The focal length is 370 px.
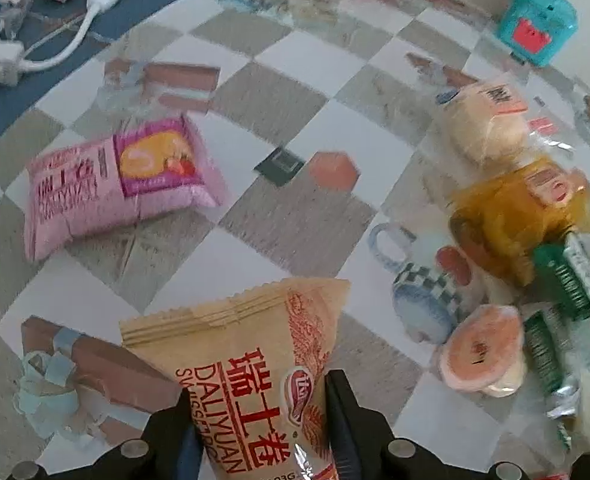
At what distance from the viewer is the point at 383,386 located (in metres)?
0.168

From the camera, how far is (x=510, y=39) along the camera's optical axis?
331 millimetres

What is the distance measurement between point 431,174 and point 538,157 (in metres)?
0.078

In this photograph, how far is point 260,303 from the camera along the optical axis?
0.100 metres

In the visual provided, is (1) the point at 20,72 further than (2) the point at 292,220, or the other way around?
(1) the point at 20,72

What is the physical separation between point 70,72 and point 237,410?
0.281 m

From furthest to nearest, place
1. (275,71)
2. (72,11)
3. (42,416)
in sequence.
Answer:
(72,11), (275,71), (42,416)

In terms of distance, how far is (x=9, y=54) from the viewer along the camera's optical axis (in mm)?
199

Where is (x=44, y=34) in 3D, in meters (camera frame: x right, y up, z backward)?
(-0.230, 0.209, -0.252)

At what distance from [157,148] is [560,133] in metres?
0.355

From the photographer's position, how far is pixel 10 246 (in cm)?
16.8

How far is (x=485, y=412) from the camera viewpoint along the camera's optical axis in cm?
16.8

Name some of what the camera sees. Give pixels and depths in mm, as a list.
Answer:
- orange-and-tan foil Swiss-roll snack packet (265, 413): 86 mm
- checkered tablecloth (295, 126): 226 mm

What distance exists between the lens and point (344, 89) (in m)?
0.248

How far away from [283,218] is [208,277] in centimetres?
5.1

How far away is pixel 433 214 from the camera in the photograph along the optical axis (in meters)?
0.213

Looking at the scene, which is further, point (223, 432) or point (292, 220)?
point (292, 220)

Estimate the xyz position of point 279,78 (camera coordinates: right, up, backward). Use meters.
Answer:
(-0.009, 0.115, -0.244)
